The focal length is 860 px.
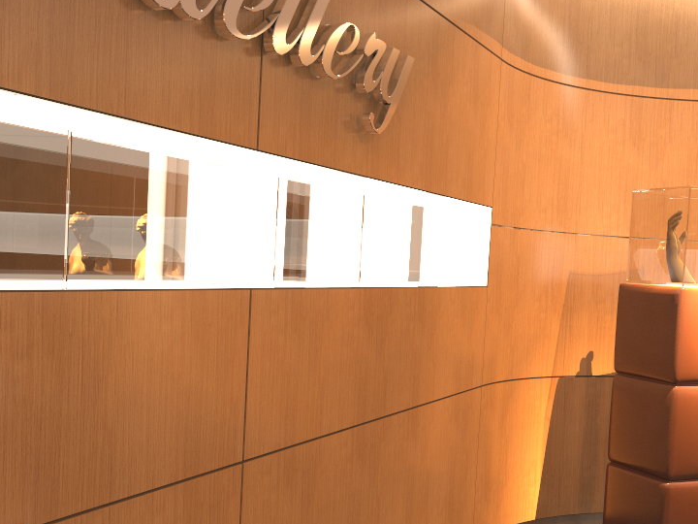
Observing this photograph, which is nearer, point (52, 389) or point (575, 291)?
point (52, 389)

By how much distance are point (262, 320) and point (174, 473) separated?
0.55m

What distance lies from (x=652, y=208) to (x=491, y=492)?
5.67 feet

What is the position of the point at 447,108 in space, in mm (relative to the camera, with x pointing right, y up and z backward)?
(430, 670, -3805)

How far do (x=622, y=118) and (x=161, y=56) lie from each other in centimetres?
365

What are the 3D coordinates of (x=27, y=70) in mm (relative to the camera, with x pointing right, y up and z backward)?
(-658, 391, -1776)

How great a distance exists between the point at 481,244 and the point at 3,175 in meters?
2.91

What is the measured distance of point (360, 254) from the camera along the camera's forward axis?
314 centimetres

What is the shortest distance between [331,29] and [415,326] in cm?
135

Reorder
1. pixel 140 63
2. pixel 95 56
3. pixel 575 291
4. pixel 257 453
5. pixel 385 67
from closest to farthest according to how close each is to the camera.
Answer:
pixel 95 56
pixel 140 63
pixel 257 453
pixel 385 67
pixel 575 291

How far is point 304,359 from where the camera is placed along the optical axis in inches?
111

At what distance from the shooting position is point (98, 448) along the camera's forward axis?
199cm

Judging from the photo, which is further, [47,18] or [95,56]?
[95,56]

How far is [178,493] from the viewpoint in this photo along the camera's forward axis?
7.42ft

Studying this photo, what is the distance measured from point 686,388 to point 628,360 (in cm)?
35

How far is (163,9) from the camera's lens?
2.08 m

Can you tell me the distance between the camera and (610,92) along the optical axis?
16.7ft

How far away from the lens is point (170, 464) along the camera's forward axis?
2.23m

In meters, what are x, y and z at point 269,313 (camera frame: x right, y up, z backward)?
(-0.24, -0.16, -2.61)

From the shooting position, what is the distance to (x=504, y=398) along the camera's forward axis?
15.3ft

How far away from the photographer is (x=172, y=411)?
2224 mm

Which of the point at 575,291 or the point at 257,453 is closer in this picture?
the point at 257,453

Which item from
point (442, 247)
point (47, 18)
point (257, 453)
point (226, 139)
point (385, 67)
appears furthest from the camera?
point (442, 247)
